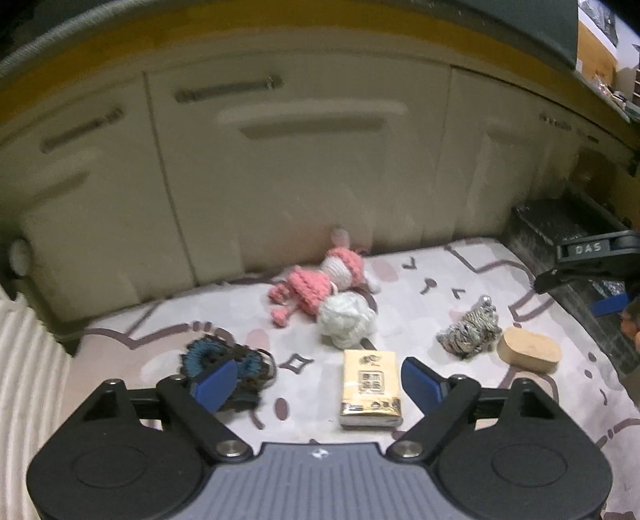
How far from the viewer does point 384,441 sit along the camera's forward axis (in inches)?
9.45

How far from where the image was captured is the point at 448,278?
1.341ft

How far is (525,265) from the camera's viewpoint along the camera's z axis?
43.8 centimetres

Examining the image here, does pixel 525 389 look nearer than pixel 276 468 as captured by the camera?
No

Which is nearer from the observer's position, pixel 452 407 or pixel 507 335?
pixel 452 407

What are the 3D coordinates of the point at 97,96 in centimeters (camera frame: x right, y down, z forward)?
(-21.7, -19.2, 18.3)

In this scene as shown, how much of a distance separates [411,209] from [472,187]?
4.68 inches

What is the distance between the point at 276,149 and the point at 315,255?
16.3 centimetres

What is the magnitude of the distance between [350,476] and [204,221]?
33.5 centimetres

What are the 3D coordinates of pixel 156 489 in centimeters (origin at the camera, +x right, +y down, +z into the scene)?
(-3.1, 3.8, 4.2)

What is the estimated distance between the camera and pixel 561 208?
0.437 meters

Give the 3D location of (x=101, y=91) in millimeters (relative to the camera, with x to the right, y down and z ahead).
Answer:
(-211, -195, 181)

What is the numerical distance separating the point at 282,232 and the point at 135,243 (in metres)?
0.190

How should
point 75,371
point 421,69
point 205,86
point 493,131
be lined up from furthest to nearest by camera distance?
point 493,131
point 75,371
point 421,69
point 205,86

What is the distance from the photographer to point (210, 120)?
252 mm

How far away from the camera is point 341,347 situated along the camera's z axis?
317 millimetres

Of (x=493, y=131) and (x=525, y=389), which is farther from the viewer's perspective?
(x=493, y=131)

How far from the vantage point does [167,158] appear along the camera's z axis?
263 millimetres

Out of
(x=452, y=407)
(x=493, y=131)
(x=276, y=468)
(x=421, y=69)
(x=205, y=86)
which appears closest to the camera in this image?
(x=276, y=468)

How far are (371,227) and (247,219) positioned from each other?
6.79 inches

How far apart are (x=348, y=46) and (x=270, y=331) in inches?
12.78

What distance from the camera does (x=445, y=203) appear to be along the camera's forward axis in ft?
1.368

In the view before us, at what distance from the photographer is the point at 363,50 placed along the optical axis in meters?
0.232
